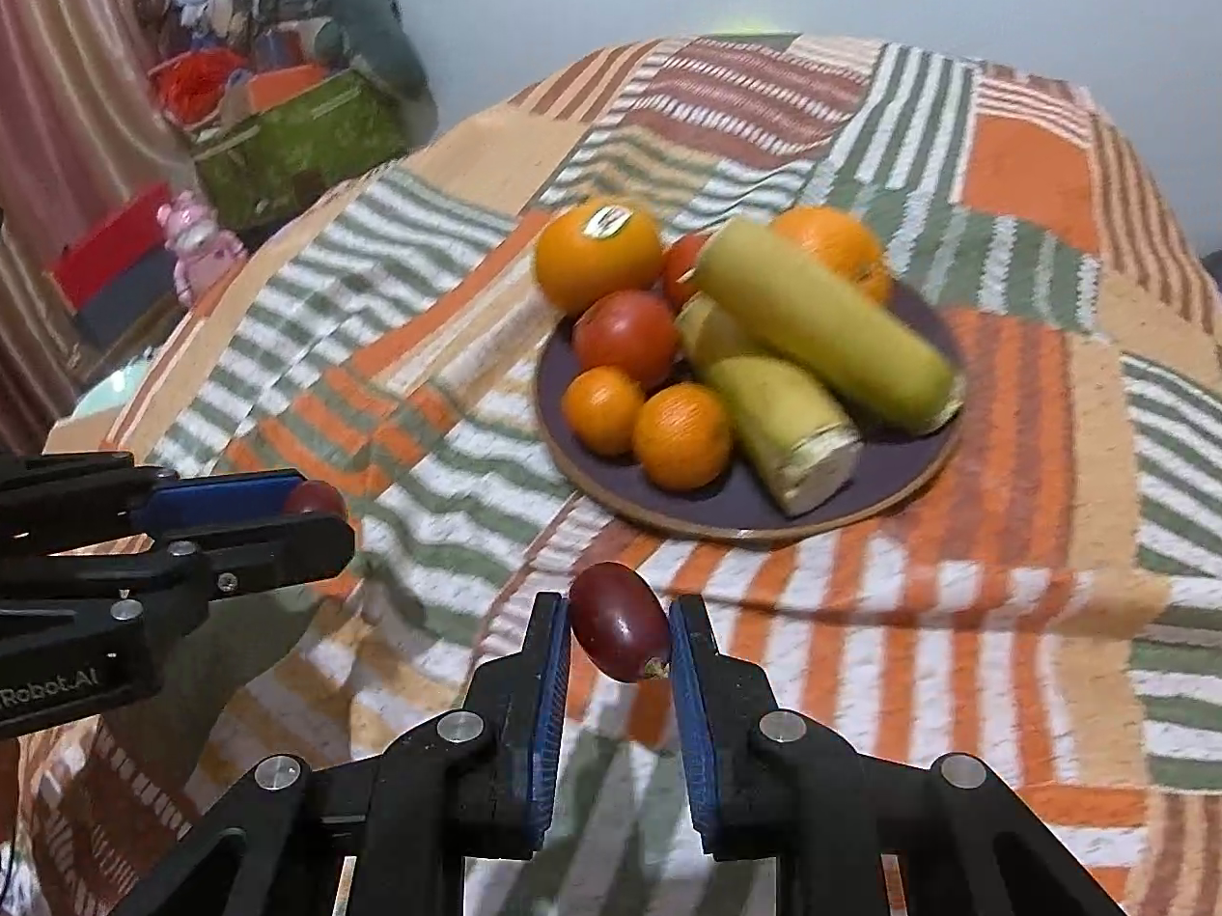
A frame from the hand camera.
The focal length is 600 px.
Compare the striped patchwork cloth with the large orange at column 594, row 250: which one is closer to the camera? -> The striped patchwork cloth.
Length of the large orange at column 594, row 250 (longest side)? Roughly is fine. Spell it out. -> Six centimetres.
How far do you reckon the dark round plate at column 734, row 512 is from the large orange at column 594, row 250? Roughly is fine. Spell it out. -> Thirteen centimetres.
